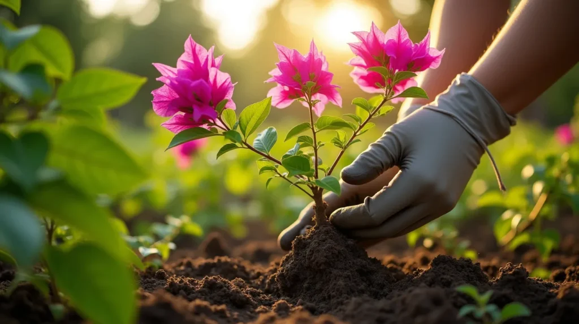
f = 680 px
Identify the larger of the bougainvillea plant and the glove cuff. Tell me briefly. I'd go with the bougainvillea plant.
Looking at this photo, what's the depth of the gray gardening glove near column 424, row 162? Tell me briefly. It's 74.1 cm away.
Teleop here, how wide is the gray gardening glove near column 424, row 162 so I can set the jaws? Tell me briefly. 10.9 cm
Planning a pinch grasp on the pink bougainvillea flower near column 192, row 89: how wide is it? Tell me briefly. Just about 8.8 cm.
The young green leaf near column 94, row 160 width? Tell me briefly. 4.4 cm or so.
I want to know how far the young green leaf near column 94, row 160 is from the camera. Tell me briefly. Somewhere near 51.0 cm.
